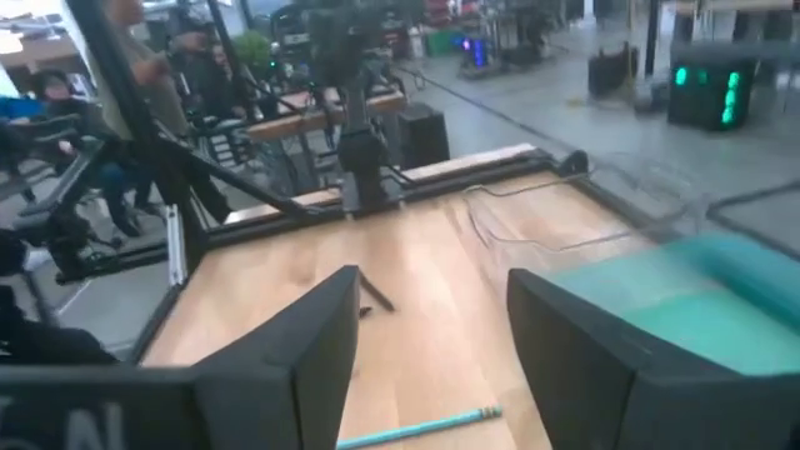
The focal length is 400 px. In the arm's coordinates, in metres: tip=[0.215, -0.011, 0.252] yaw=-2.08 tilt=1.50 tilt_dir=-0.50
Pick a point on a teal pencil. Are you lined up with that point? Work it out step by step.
Teal pencil: at (488, 413)
Going straight down, the gripper lands: below the picture
Error right in the picture ≈ 0.012 m
Error up in the picture ≈ 0.169 m
Picture right, in the arm's axes = (cos(yaw), sin(yaw)) = (cos(-2.08), sin(-2.08)) = (-0.487, -0.873)
Picture up, in the arm's axes = (-sin(yaw), cos(yaw)) = (0.873, -0.487)
Move = error right × picture right + error up × picture up = 0.012 × (-0.487, -0.873) + 0.169 × (0.873, -0.487) = (0.142, -0.093) m
New position = tip + move = (0.215, -0.011) + (0.142, -0.093) = (0.357, -0.104) m
Distance to move = √(0.142² + (-0.093)²) = 0.170 m
Lined up (within 0.02 m)? 0.170 ≥ 0.02, so no
